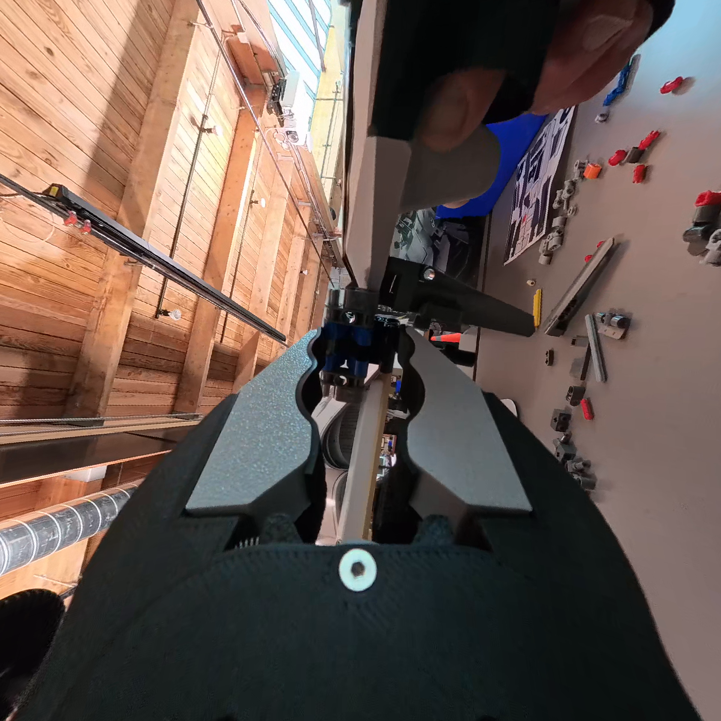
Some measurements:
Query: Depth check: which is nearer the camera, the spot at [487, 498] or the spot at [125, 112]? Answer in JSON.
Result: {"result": "spot at [487, 498]"}
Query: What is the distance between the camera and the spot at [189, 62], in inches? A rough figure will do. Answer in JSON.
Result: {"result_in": 112}
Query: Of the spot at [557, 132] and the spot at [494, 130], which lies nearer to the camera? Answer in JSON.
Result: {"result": "spot at [557, 132]"}
